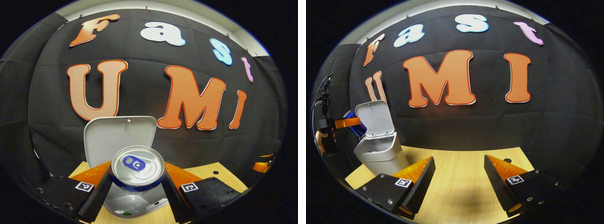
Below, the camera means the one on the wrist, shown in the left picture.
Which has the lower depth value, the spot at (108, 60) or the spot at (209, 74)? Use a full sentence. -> Of the spot at (209, 74) and the spot at (108, 60), the one nearer the lens is the spot at (108, 60).
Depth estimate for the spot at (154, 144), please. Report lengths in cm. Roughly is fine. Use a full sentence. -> The distance between the lens and the spot at (154, 144) is 50 cm.
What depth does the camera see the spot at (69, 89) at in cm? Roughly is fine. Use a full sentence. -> From where the picture was taken, the spot at (69, 89) is about 39 cm away.
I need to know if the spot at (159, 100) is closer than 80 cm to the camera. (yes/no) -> Yes.
